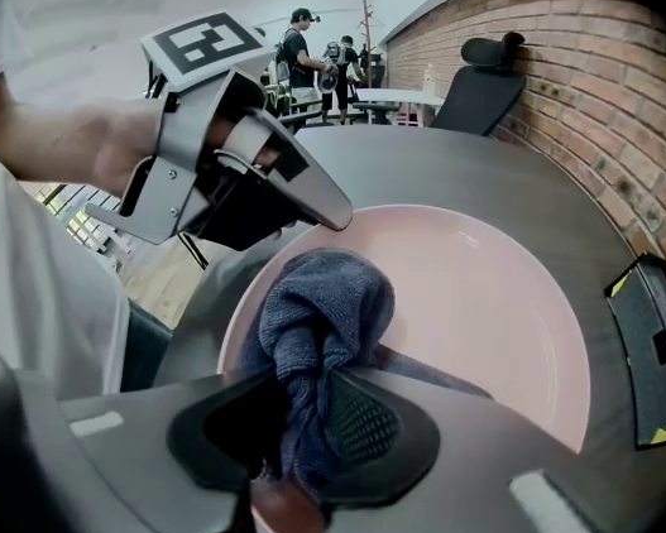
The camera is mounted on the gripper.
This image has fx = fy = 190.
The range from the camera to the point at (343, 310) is 98 mm.
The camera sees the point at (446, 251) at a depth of 160 mm.
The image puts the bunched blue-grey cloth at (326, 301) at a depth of 96 mm.
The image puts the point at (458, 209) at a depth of 219 mm.
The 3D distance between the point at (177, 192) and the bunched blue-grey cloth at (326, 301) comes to 110 mm.
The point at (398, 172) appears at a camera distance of 279 mm.
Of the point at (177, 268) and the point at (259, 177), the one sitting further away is the point at (177, 268).
